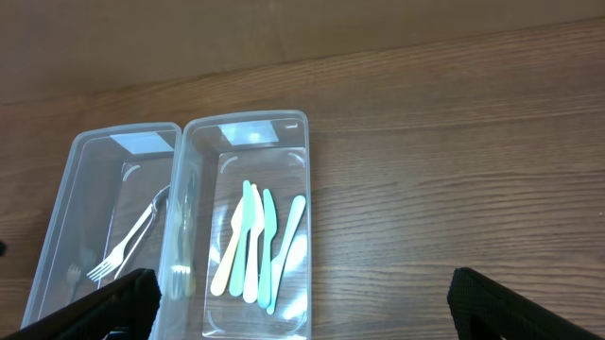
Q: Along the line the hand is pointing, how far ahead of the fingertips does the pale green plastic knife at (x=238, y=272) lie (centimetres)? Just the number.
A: 27.6
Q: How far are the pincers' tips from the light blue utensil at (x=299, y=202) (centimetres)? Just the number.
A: 38.2
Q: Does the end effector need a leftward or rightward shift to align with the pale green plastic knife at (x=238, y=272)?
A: left
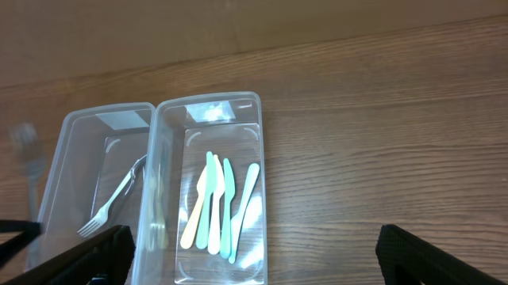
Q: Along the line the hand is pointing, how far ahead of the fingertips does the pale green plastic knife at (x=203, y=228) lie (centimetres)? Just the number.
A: 27.6
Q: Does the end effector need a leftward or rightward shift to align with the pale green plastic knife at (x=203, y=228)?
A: left
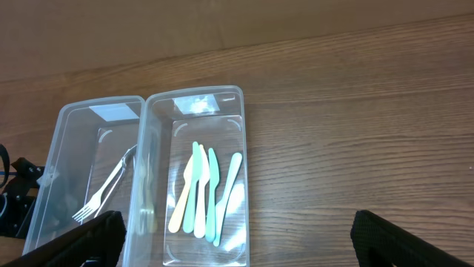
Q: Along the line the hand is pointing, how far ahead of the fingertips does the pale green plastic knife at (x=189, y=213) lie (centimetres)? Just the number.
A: 27.6
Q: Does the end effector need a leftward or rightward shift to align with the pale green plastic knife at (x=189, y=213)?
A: left
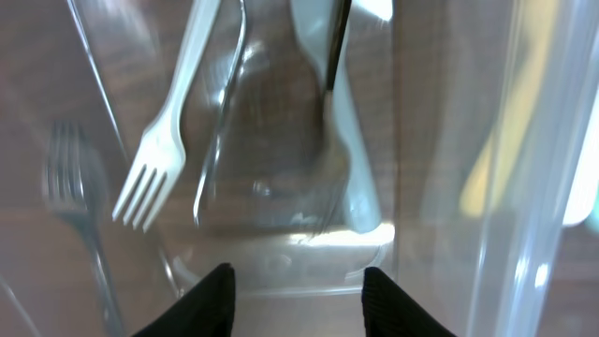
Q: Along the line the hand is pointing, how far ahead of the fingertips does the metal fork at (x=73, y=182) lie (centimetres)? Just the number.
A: 10.0
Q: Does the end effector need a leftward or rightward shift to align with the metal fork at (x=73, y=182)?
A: left
